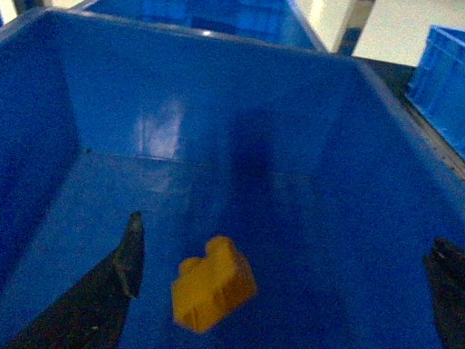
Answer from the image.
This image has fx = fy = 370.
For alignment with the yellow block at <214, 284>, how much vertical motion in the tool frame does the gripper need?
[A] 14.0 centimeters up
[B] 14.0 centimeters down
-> B
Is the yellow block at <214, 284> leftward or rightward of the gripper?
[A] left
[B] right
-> A
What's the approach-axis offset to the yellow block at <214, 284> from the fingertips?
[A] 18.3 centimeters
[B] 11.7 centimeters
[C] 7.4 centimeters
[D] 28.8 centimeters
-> B
